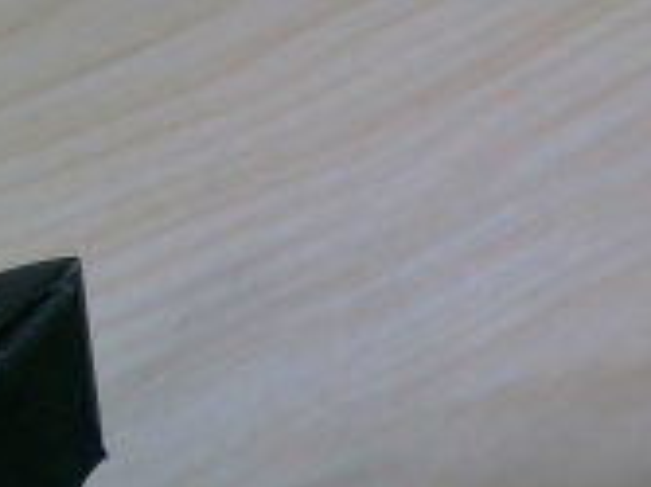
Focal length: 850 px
From the camera's point of view, is pixel column 247, row 473 more than 0.1 meters away? Format: JSON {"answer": true}
What's the depth to pixel column 407, row 220 (m)? Format: JSON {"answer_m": 0.167}
Judging from the image, how far is pixel column 306, row 122 from pixel column 247, row 473 (m)? Format: JSON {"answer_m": 0.071}
